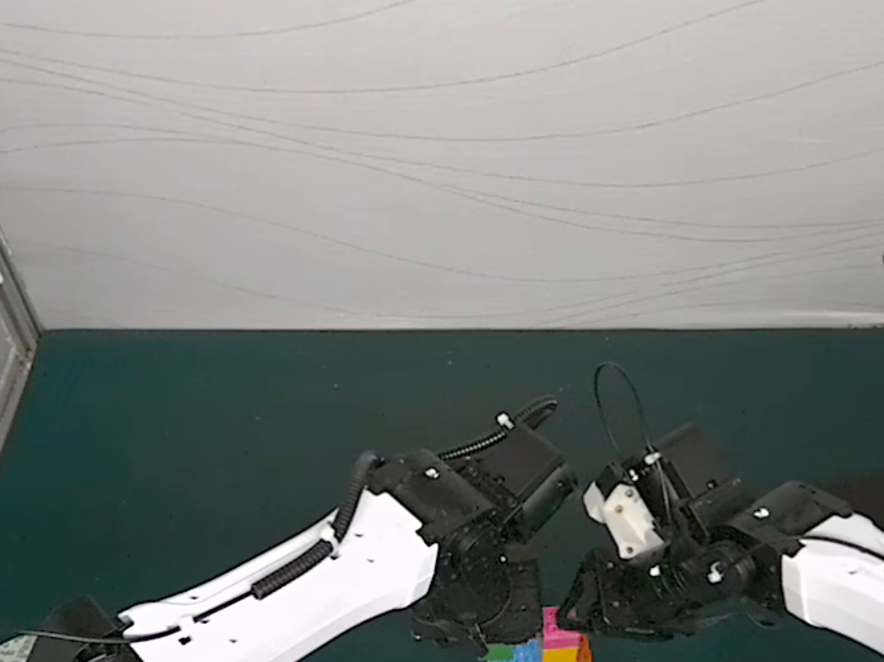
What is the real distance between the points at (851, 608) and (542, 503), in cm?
21.1
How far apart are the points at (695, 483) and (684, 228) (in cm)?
58.6
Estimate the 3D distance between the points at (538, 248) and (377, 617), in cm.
70.4
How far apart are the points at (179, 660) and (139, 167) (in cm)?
74.3
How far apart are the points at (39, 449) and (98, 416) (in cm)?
7.7
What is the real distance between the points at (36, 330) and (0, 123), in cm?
29.7
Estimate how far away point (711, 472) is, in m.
0.696
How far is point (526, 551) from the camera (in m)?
0.693
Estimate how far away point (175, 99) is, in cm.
102.0
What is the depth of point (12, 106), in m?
1.010
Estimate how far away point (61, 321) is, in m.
1.242
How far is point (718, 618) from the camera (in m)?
0.732
